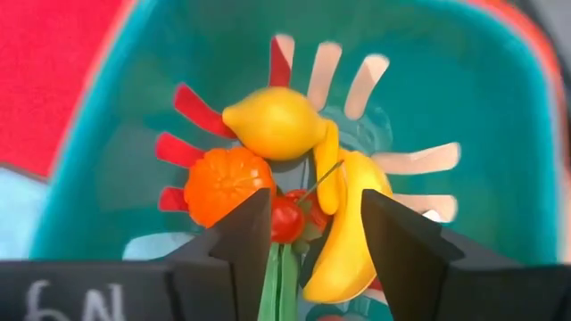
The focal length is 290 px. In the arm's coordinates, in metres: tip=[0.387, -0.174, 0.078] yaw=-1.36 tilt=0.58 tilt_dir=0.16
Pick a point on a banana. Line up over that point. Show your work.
Banana: at (347, 222)
Where the gripper would land: (301, 212)
Gap right in the image ≈ 0.024 m
Gap up in the image ≈ -0.005 m
Image right, in the arm's axes = (cos(yaw), sin(yaw)) = (cos(-1.36), sin(-1.36)) = (0.209, -0.978)
Image up, in the arm's axes = (-sin(yaw), cos(yaw)) = (0.978, 0.209)
Move = gap right × image right + gap up × image up = 0.024 × (0.209, -0.978) + (-0.005) × (0.978, 0.209) = (0.000, -0.025) m
Goal = tip + move = (0.387, -0.174) + (0.000, -0.025) = (0.387, -0.199) m
Length of the move = √(0.000² + (-0.025)²) = 0.025 m
Lined up before the move (within 0.02 m)? 0.025 ≥ 0.02, so no
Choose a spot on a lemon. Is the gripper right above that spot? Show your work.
Lemon: at (271, 120)
Where the gripper would land: (301, 212)
Gap right in the image ≈ -0.017 m
Gap up in the image ≈ 0.049 m
Image right, in the arm's axes = (cos(yaw), sin(yaw)) = (cos(-1.36), sin(-1.36)) = (0.209, -0.978)
Image up, in the arm's axes = (-sin(yaw), cos(yaw)) = (0.978, 0.209)
Move = gap right × image right + gap up × image up = -0.017 × (0.209, -0.978) + 0.049 × (0.978, 0.209) = (0.044, 0.027) m
Goal = tip + move = (0.387, -0.174) + (0.044, 0.027) = (0.431, -0.147) m
Length of the move = √(0.044² + 0.027²) = 0.052 m
Lined up (within 0.02 m)? 0.052 ≥ 0.02, so no
